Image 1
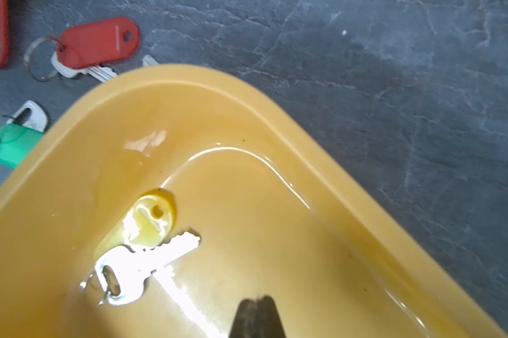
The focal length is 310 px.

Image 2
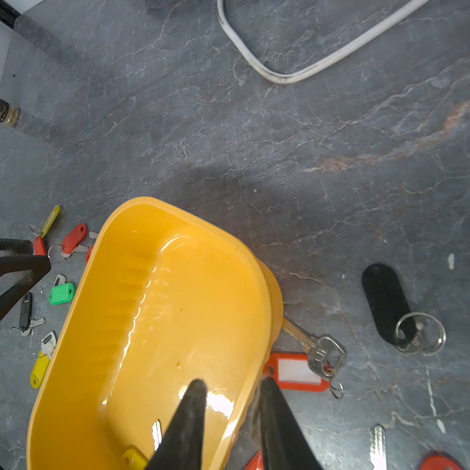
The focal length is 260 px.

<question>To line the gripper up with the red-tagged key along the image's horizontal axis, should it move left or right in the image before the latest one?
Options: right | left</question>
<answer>left</answer>
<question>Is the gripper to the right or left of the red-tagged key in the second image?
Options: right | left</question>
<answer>right</answer>
